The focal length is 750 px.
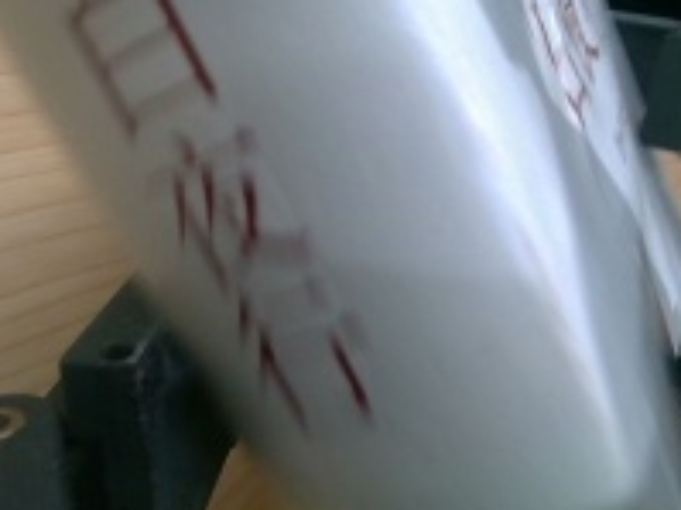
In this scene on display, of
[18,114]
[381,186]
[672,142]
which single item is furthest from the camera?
[18,114]

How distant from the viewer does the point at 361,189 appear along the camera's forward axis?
68 mm

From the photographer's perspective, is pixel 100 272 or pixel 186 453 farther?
pixel 100 272

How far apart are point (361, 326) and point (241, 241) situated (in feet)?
0.045

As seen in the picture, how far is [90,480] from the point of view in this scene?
7.2cm

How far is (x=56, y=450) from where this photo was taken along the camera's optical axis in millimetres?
68

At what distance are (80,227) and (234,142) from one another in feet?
0.396

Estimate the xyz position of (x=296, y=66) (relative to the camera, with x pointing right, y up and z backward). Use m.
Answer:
(-0.004, 0.017, -0.066)

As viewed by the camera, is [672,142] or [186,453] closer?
[186,453]

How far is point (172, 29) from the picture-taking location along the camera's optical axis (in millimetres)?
67

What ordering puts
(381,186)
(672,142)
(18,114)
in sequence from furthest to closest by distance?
(18,114) → (672,142) → (381,186)

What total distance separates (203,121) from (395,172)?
18mm

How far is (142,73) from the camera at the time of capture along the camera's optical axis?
0.224ft

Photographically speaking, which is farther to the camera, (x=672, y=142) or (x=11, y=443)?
(x=672, y=142)

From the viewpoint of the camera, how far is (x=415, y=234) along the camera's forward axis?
0.068m

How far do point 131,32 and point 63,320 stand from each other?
0.107m

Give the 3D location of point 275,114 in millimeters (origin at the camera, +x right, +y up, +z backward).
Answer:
(-6, 13, -68)

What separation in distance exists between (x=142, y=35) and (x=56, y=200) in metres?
0.122

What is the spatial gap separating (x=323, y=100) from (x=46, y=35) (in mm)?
26

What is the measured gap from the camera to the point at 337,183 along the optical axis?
68 millimetres

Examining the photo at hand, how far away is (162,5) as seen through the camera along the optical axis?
0.218 feet

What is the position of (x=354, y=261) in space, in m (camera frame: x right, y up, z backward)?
(0.001, -0.001, -0.069)

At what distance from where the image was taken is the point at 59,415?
2.89 inches
